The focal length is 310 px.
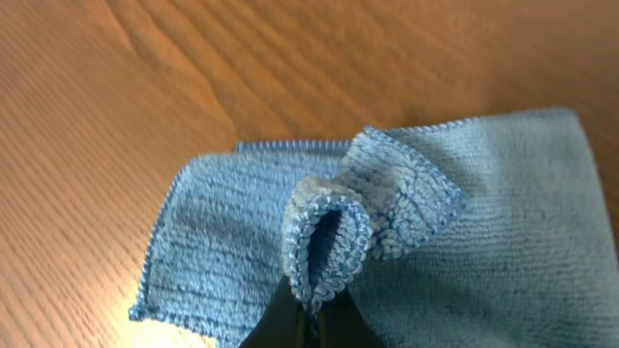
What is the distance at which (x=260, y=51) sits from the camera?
0.568 ft

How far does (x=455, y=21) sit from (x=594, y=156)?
0.093 m

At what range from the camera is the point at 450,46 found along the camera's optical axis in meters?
0.162

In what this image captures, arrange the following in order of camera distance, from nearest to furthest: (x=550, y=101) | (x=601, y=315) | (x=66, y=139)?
(x=601, y=315), (x=550, y=101), (x=66, y=139)

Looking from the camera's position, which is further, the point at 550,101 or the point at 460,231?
the point at 550,101

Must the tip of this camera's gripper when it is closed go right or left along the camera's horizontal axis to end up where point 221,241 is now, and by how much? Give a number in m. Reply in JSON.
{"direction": "left", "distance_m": 0.036}

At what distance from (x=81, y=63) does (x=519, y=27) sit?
0.245 m

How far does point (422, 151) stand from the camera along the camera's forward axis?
14.3cm

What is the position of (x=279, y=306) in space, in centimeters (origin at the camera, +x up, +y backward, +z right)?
(-2.9, -6.7, -0.6)

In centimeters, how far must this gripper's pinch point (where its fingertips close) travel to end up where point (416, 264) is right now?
5.5

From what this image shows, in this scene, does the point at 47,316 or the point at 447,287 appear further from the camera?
the point at 47,316

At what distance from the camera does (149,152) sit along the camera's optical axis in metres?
0.166

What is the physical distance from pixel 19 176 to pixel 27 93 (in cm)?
5.1

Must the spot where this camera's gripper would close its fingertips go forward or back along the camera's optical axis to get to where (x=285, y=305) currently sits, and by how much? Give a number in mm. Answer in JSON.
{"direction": "back", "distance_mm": 27}

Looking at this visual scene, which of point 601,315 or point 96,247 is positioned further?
point 96,247

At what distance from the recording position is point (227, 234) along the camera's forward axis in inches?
5.32

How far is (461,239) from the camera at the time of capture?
127 millimetres

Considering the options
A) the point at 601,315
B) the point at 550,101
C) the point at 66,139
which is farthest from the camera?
the point at 66,139

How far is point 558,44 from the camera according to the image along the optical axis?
6.14 inches

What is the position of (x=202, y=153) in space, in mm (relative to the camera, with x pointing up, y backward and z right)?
(10, -162, -54)

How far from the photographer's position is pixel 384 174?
123 millimetres

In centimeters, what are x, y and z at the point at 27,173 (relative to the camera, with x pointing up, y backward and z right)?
(0.0, -17.1, -15.3)

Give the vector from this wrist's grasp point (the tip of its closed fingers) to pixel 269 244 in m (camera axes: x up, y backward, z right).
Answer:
(0.005, -0.037, -0.015)

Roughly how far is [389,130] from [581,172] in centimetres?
8.4

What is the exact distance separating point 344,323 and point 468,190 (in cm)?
9.8

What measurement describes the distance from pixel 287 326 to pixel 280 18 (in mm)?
165

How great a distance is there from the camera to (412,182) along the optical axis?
12.0cm
